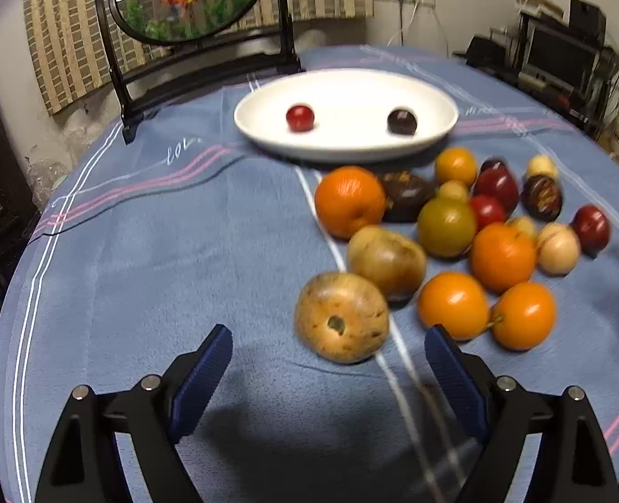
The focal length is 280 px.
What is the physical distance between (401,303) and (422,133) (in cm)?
20.3

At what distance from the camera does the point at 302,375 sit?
128 millimetres

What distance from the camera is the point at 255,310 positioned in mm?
154

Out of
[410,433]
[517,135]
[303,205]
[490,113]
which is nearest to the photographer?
[410,433]

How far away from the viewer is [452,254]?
0.150 meters

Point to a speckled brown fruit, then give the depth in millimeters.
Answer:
(341, 317), 116 millimeters

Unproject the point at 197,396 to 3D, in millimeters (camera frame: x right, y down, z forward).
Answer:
(-38, 48, 76)

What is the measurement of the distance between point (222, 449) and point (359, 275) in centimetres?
11.3

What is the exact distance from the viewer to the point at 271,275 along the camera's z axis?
0.559 ft

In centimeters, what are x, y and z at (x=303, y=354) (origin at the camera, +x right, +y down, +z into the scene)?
(-0.4, 5.3, 13.5)

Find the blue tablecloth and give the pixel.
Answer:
(148, 259)

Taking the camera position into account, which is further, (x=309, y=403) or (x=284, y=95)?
(x=284, y=95)

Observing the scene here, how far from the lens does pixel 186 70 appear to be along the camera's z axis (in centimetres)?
87.9

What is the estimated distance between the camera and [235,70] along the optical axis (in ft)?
1.436

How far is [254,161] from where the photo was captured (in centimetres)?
23.5

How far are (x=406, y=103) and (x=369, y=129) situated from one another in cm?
9.8

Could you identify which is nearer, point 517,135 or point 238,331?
point 238,331

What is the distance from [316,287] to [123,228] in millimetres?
205

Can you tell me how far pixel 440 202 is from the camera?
0.151 meters
